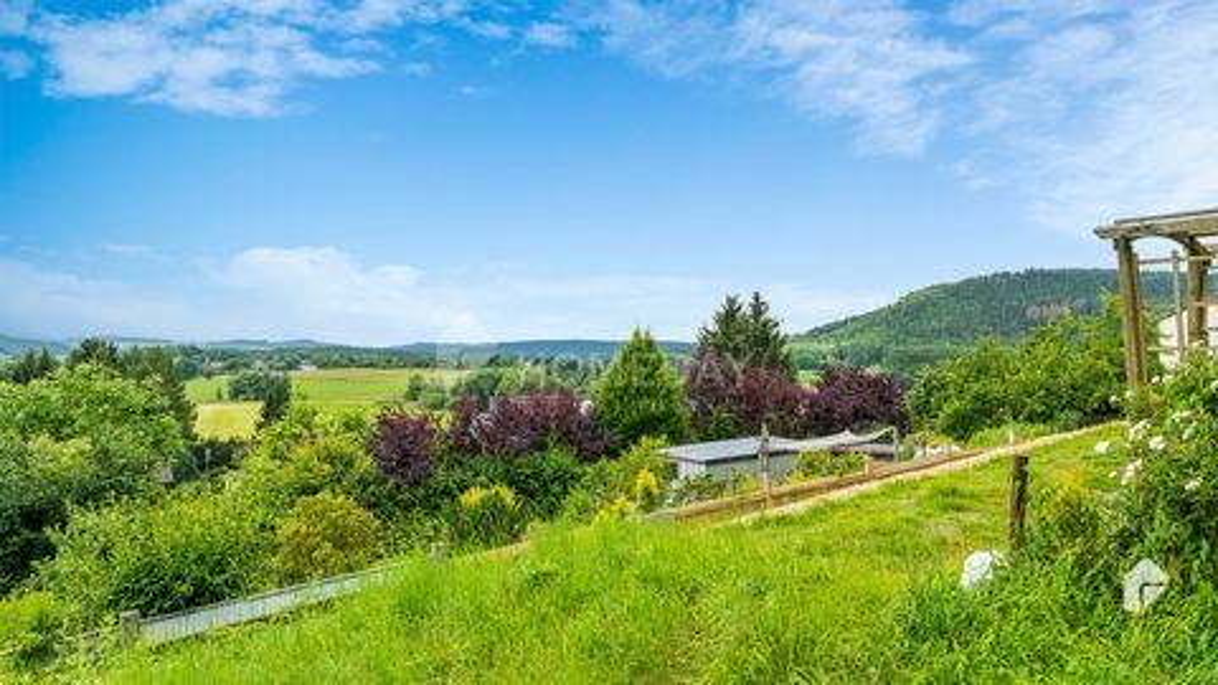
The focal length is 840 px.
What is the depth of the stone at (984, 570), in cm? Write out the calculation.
Opposite edges: (959, 576), (1004, 557)
Physical span ≈ 17.7 cm
Span in the image = √((1004 − 959)² + (576 − 557)²) = 49 px
Depth = focal length × physical span / span in the image = 840 × 17.7 / 49 = 303.4 cm
